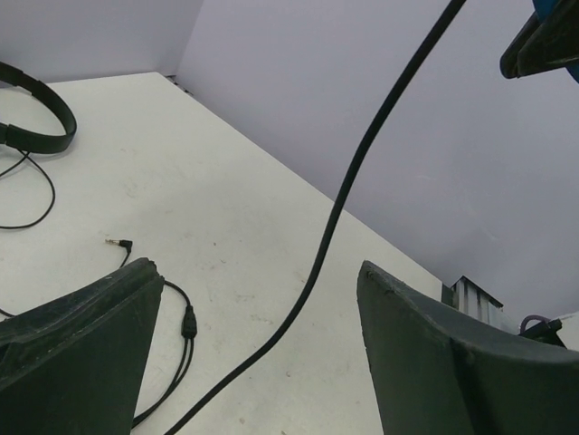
[request] distance from camera to point x=47, y=325, in inches?
[reply] 3
[request] How far away from the viewer does point x=31, y=226 sit, in inches?
[reply] 15
[request] ok so point x=258, y=74 and point x=219, y=232, which one is further away from the camera in this shot
[reply] point x=258, y=74
